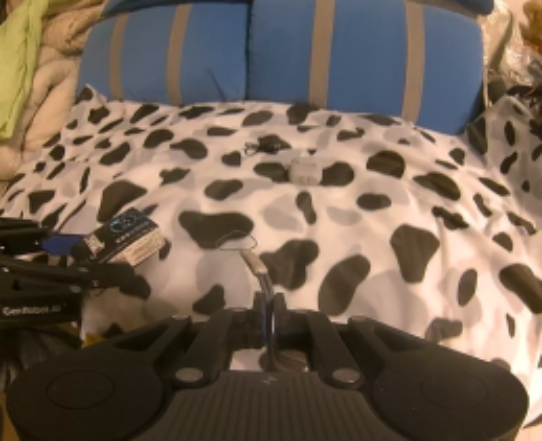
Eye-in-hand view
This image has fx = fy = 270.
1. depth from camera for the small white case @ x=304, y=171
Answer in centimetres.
40.8
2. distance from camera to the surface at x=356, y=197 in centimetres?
37.7
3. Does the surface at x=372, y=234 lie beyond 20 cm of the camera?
Yes
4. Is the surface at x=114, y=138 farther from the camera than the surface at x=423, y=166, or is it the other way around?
surface at x=114, y=138
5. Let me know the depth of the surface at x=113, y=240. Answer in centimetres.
17.2
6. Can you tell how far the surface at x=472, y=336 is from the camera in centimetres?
21.7
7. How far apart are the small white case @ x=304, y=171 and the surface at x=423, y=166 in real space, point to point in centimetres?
21.3
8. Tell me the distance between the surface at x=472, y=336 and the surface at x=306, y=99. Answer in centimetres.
58.4
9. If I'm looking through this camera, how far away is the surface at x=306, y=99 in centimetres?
59.5
